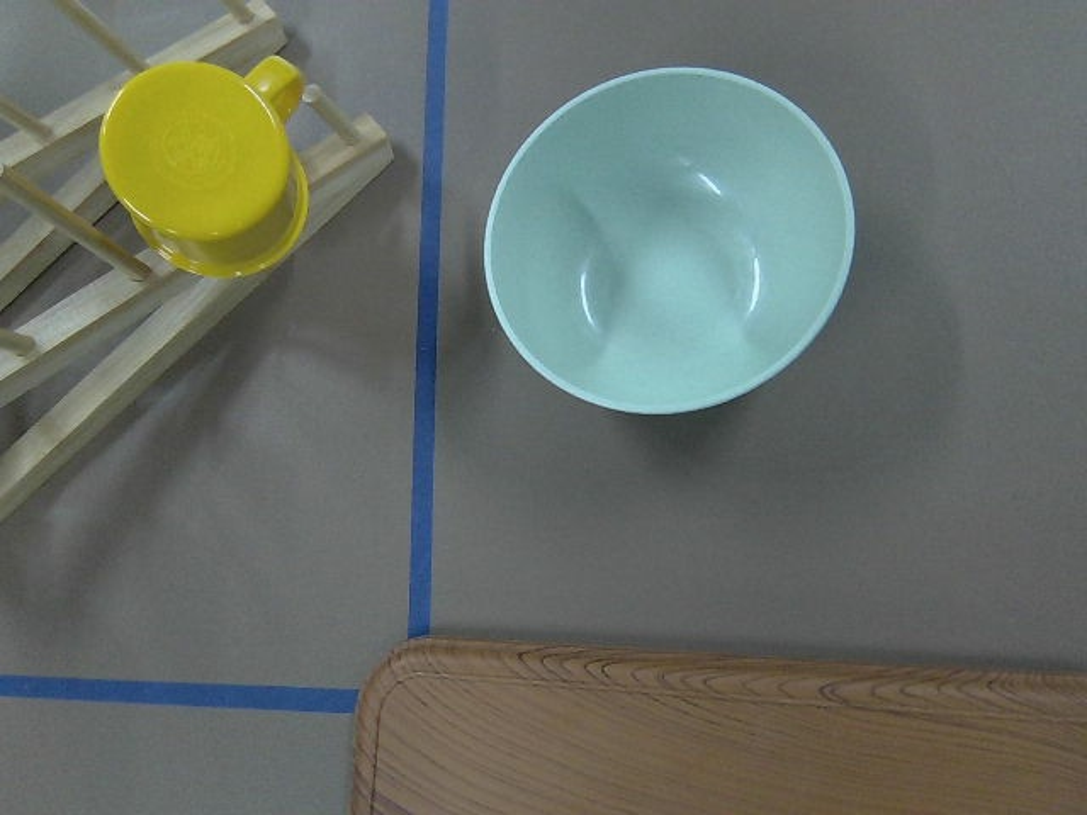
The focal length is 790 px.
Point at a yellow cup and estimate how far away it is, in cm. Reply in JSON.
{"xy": [201, 165], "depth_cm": 29.6}
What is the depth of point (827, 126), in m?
0.342
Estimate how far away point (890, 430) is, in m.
0.310
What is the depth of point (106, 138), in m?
0.287
